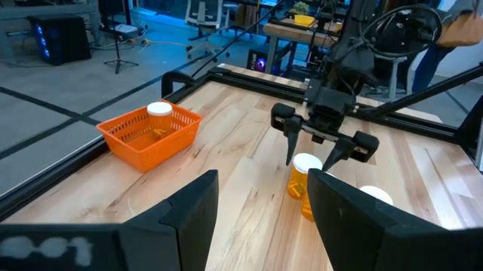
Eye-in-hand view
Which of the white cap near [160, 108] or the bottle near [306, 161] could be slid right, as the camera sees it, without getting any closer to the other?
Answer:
the bottle
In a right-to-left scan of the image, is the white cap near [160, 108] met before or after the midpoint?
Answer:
after
